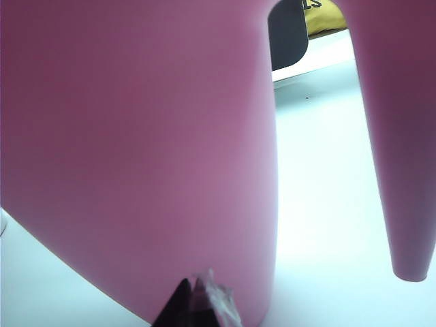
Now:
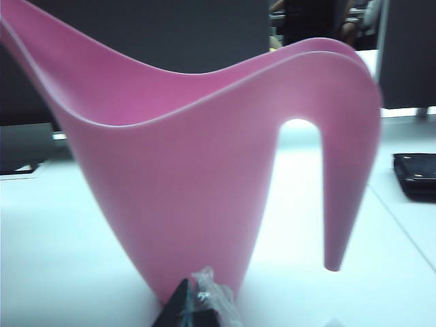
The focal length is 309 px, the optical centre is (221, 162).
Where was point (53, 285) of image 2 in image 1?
[51, 307]
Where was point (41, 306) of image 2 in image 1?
out of view
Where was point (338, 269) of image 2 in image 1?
[420, 279]
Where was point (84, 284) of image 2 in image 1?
[82, 305]
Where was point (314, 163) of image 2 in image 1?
hidden
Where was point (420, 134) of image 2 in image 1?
out of view
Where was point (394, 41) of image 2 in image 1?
out of view
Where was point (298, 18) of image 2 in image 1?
out of view
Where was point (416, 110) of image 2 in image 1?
out of view
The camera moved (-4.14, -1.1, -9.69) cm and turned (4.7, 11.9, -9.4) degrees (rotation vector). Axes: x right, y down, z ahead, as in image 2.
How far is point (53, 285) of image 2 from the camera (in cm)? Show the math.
Same point in image 1: (51, 307)
Lens distortion: small
Corrected for the turn = (51, 307) rotated by (-4.7, -11.9, 9.4) degrees = (-86, 325)
Parallax in x = -86 - 53 = -139 px
Pixels from centre = -86 - 221 = -307 px
Depth = (focal length * move right - pixels from centre * move ahead) / parallax = (309 * (-4.14) - (-307) * (-9.69)) / (-139) = (-1279.26 - 2974.83) / (-139) = -4254.09 / (-139) = 30.6 cm
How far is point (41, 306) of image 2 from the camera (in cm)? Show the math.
Same point in image 1: out of view, so can't triangulate
Estimated depth ~ 28.5 cm
